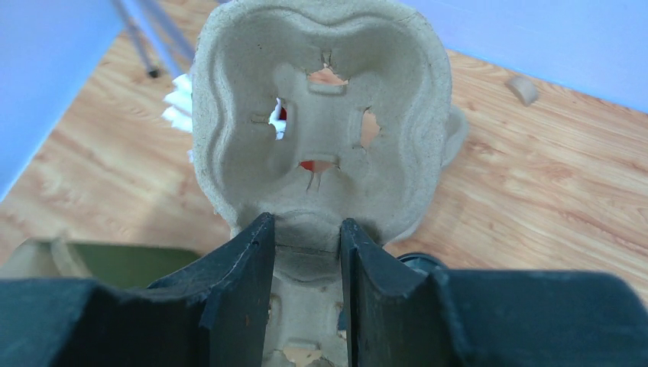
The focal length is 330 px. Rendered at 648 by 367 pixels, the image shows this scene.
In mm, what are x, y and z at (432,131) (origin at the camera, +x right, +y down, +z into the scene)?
(45, -20, 131)

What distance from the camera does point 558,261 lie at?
462mm

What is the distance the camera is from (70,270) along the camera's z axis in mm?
277

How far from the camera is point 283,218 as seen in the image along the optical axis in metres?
0.14

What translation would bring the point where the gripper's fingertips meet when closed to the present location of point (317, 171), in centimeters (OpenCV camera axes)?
(0.4, -2.3, 2.8)

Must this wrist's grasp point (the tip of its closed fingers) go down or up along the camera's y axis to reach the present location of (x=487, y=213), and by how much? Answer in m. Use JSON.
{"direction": "down", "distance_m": 0.030}

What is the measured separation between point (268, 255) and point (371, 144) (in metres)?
0.07

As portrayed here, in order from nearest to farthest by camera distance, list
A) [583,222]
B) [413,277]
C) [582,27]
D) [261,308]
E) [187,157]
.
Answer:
1. [413,277]
2. [261,308]
3. [582,27]
4. [583,222]
5. [187,157]

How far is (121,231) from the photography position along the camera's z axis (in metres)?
0.57

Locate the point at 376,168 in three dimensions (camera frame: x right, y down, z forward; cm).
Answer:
(2.7, -0.6, 15.9)

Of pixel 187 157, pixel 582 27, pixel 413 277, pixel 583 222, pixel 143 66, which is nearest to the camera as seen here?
pixel 413 277

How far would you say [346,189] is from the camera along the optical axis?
162 mm

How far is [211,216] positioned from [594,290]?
1.843 ft

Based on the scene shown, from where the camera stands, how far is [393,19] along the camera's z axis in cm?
12.6

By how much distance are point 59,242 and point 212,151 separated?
0.809 ft

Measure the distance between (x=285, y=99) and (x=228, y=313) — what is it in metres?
0.12

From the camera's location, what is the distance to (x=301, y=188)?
161 mm

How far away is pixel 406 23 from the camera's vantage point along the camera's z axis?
12.6cm

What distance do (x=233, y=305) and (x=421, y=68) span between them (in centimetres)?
10.9

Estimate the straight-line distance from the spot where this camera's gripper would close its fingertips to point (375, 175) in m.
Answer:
0.04

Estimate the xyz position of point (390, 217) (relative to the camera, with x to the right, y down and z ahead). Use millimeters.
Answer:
(30, 15, 140)

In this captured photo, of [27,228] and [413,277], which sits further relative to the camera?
[27,228]

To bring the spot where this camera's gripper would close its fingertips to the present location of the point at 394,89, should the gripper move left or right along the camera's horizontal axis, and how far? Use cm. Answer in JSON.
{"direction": "right", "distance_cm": 3.9}

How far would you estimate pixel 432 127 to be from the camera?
13.1 cm

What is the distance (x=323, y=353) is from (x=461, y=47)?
552 millimetres

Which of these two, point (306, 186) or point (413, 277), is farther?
point (306, 186)

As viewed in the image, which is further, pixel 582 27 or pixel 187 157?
pixel 187 157
